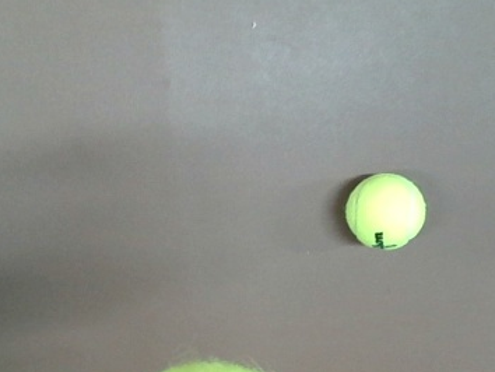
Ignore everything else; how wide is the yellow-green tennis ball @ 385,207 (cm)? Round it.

7

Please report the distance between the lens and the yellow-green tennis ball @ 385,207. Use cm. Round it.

46

